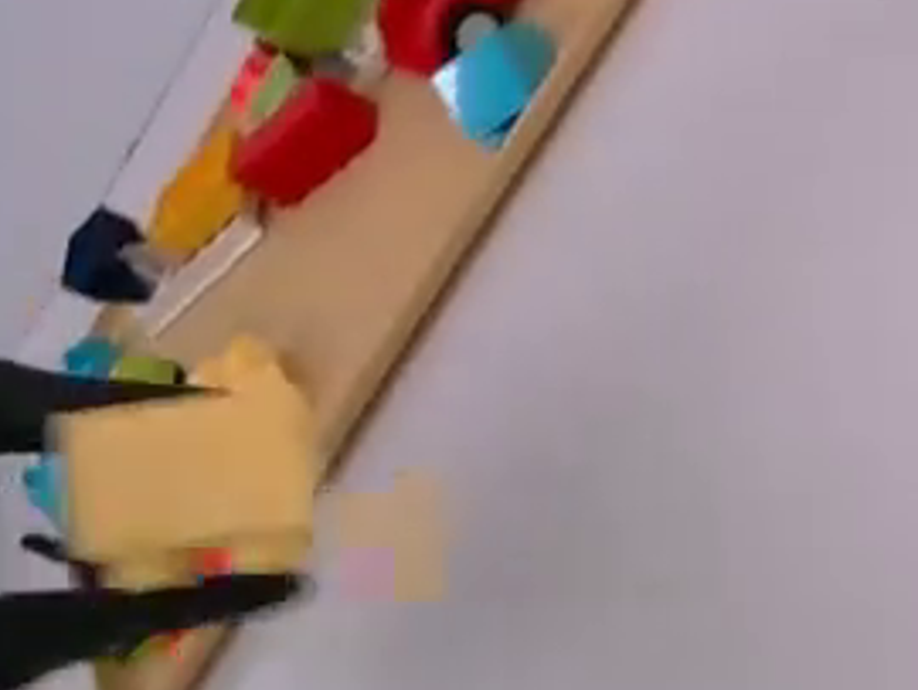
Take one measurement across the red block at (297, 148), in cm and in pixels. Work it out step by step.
Real size: about 6.8 cm
Endpoints: (248, 192), (360, 93)
Size in the image = sqrt((360 - 248)^2 + (192 - 93)^2) = 149 px
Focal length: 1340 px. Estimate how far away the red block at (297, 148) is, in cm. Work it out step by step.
Depth = focal length * real size / size in the image = 1340 * 6.8 / 149 = 61.2 cm
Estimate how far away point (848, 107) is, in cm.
37.2
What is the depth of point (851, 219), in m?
0.355
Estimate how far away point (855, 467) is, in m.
0.324
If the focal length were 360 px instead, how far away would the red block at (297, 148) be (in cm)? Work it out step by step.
Depth = focal length * real size / size in the image = 360 * 6.8 / 149 = 16.4 cm
